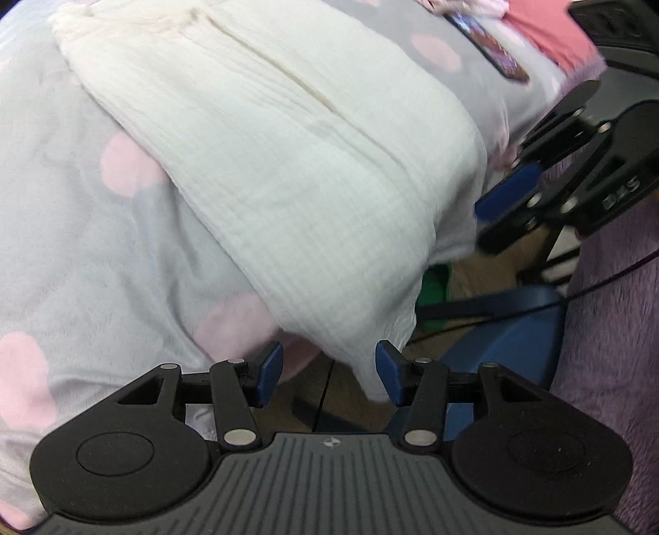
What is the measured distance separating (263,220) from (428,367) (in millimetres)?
109

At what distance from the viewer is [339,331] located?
0.158 meters

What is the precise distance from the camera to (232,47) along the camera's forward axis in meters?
0.190

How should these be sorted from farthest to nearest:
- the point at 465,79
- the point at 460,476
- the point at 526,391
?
the point at 465,79 → the point at 526,391 → the point at 460,476

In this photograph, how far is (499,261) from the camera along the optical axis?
2.682 ft

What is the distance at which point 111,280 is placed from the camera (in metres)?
0.131

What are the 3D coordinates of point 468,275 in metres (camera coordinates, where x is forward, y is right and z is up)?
(0.769, 0.365, 0.000)

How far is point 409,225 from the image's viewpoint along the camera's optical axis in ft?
0.589

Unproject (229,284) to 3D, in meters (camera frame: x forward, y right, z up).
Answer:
(0.146, -0.050, -0.004)

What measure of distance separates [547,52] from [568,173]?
1.956ft

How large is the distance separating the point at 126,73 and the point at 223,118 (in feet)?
0.391

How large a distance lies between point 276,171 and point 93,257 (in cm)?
11.6

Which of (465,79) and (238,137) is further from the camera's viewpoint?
(465,79)

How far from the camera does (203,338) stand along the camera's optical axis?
0.138 metres

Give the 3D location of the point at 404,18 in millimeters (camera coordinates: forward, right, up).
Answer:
(276, 91, 321)

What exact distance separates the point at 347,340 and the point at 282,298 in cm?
4.1

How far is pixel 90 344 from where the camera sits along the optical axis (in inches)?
4.76

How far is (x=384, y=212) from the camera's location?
0.583ft

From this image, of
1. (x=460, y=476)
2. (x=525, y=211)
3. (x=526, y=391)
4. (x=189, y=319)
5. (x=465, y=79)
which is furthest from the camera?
(x=465, y=79)

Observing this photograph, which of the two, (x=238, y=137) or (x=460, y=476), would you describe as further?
(x=238, y=137)

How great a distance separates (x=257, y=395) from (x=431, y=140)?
0.645 ft

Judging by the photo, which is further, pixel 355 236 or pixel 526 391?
pixel 355 236

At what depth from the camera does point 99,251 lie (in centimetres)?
13.3
